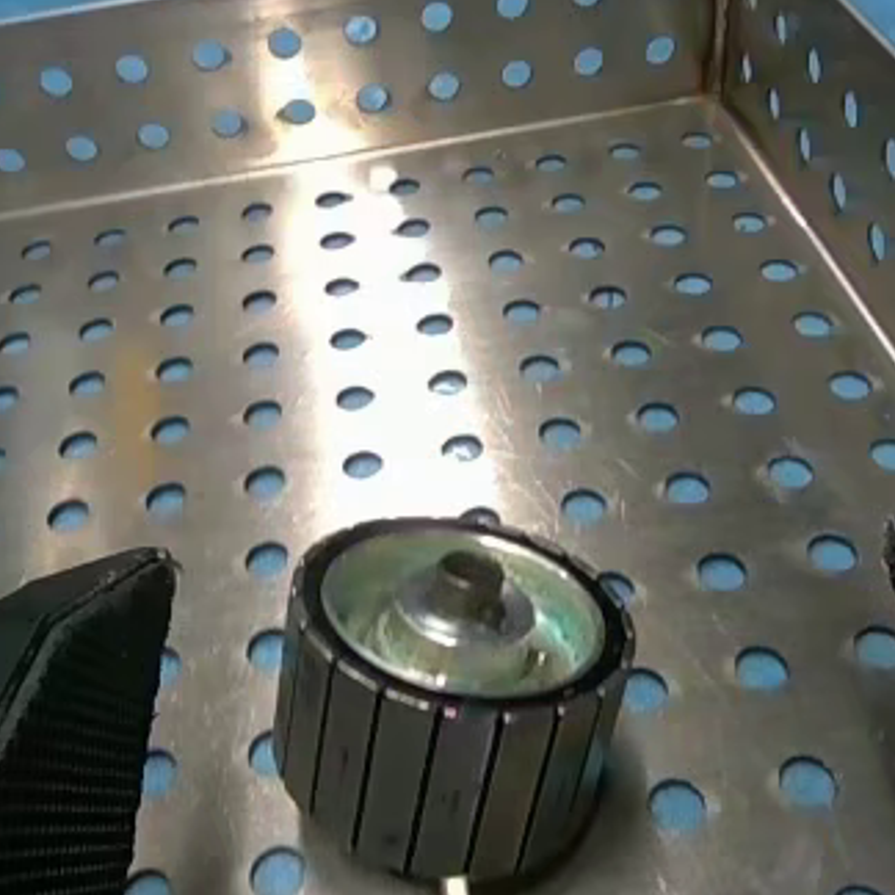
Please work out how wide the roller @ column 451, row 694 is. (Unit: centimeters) About 3.5 centimeters.
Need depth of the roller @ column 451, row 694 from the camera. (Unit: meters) About 0.105 meters.
